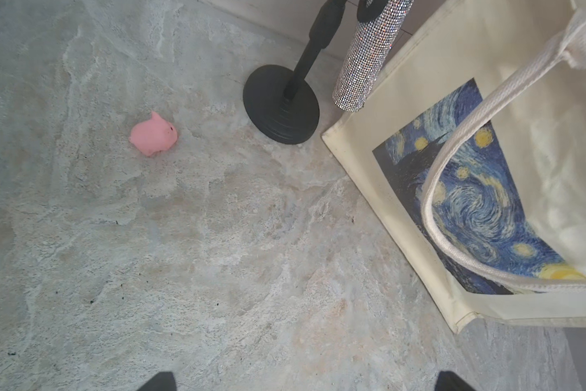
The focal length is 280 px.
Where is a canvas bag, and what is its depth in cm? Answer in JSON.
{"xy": [570, 222], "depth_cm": 21.6}
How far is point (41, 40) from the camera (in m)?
0.284
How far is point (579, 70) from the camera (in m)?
0.177
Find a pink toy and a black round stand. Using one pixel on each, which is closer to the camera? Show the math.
Pink toy: pixel (153, 135), depth ≈ 28.5 cm
Black round stand: pixel (287, 119), depth ≈ 37.5 cm
Comparison: 28.5 < 37.5
Answer: pink toy
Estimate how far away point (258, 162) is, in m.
0.354
